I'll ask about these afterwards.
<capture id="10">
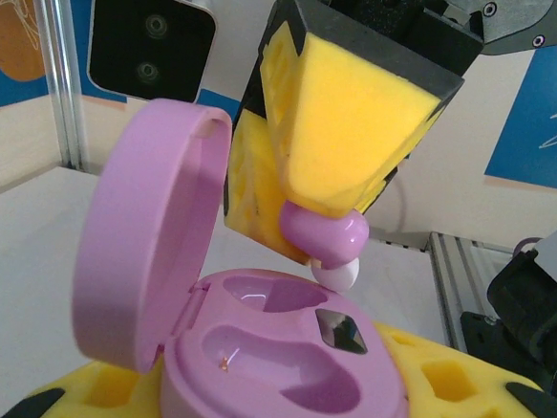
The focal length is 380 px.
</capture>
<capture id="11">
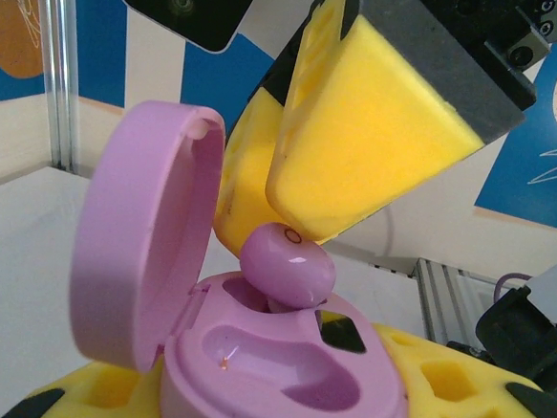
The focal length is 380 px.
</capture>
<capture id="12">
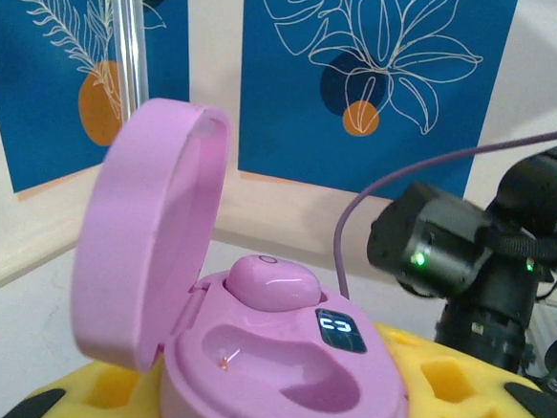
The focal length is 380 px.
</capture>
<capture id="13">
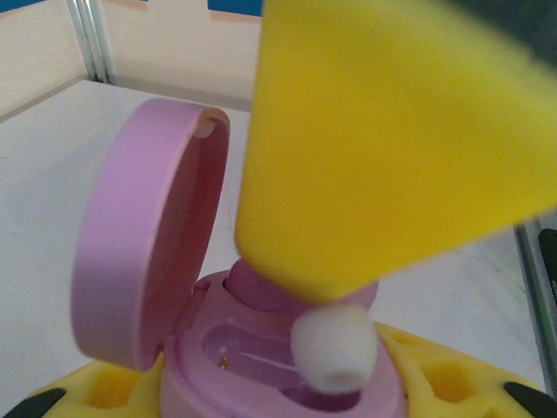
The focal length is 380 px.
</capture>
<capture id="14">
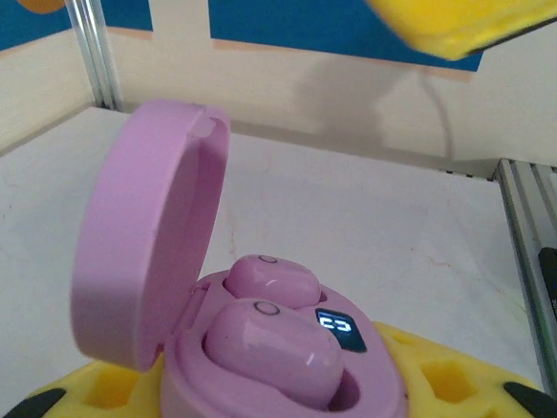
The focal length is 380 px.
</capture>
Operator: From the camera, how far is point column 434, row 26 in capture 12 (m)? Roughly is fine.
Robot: 0.56 meters.
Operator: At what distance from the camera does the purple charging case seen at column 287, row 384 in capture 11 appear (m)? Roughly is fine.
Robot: 0.06 meters.
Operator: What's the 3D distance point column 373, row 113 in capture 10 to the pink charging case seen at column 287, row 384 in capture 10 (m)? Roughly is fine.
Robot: 0.06 meters.
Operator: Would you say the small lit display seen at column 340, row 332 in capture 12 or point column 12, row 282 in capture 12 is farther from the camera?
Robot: Point column 12, row 282 in capture 12.
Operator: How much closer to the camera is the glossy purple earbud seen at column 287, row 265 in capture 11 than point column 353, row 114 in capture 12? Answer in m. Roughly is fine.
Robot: 0.57 meters.
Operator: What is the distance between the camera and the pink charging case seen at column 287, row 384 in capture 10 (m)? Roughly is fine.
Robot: 0.06 meters.
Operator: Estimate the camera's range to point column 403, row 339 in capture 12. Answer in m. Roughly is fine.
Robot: 0.08 meters.
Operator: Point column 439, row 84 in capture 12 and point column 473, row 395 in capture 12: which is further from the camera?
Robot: Point column 439, row 84 in capture 12.
